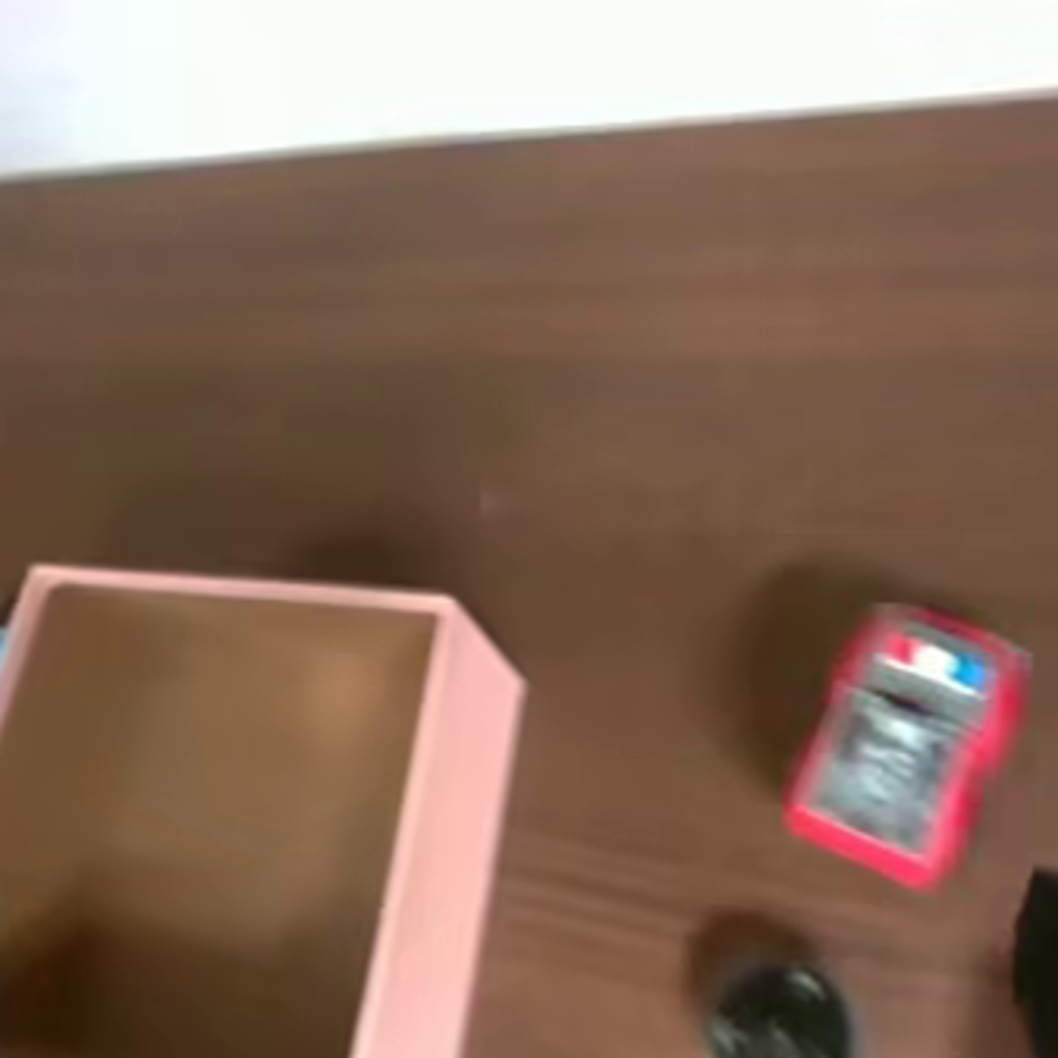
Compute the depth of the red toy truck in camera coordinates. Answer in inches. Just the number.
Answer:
12.8
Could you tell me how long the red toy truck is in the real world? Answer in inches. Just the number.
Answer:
3.3
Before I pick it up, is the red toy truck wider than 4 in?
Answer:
no
